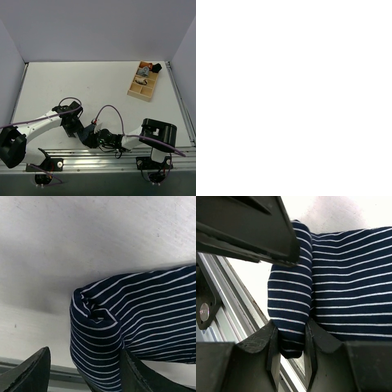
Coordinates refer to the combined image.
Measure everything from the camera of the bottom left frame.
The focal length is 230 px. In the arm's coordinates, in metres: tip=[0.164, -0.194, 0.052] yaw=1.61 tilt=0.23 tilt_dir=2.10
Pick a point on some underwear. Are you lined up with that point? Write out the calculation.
Underwear: at (163, 315)
Going straight down, the gripper lands at: (85, 348)
Offset right in the image ≈ 0.068 m
Offset up in the image ≈ -0.005 m (as if seen from straight overhead; perspective puts the point's pixel above the landing spot)
Image right, in the arm's axes = (cos(yaw), sin(yaw)) = (cos(1.61), sin(1.61)) = (-0.039, 0.999)
Image up, in the arm's axes = (-sin(yaw), cos(yaw)) = (-0.999, -0.039)
Move = offset right · image right + offset up · image up = 0.068 · (-0.039, 0.999) + (-0.005) · (-0.999, -0.039) = (0.002, 0.068) m
Target = tip + move = (0.164, -0.194) + (0.002, 0.068) = (0.166, -0.126) m
Distance to move = √(0.002² + 0.068²) = 0.068 m
Lined up (within 0.02 m)? 0.068 ≥ 0.02, so no
